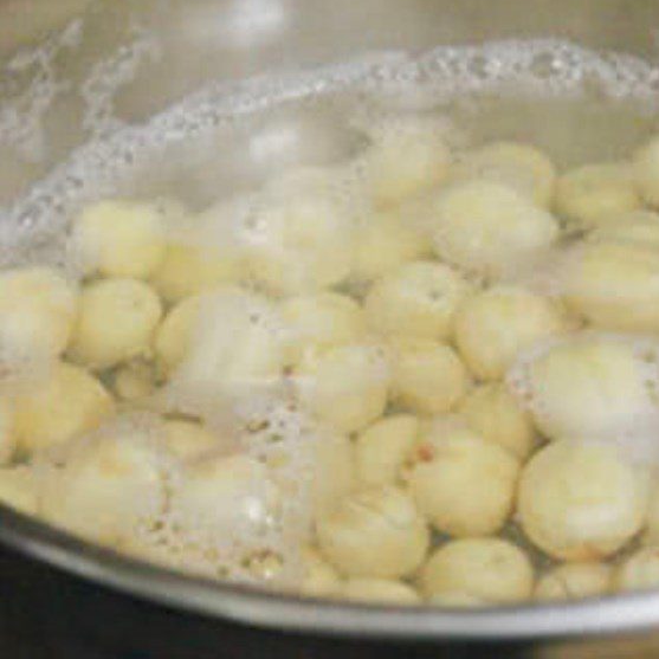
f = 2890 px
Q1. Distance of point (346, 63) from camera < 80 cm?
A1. Yes.

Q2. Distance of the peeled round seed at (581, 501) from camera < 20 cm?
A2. No.

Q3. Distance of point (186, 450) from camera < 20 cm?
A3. No.

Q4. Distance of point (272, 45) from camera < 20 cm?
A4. No.

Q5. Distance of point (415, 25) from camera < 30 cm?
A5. No.

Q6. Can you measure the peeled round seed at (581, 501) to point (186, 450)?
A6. About 5.2 cm.

